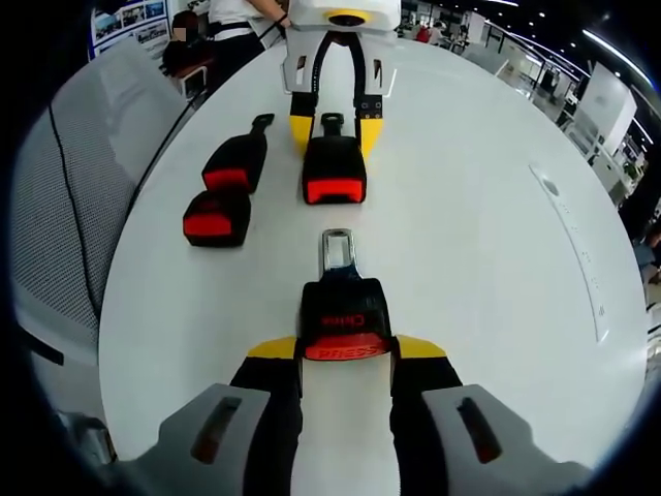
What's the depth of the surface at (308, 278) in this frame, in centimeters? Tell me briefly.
The surface at (308, 278) lies at roughly 15.0 centimeters from the camera.

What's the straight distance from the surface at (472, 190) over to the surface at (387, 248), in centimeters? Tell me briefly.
The 3D distance between the surface at (472, 190) and the surface at (387, 248) comes to 13.4 centimeters.

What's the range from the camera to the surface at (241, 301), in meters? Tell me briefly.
From the viewpoint of this photo, the surface at (241, 301) is 0.139 meters away.

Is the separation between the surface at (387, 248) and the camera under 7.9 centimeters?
no

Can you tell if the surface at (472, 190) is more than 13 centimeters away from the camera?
yes

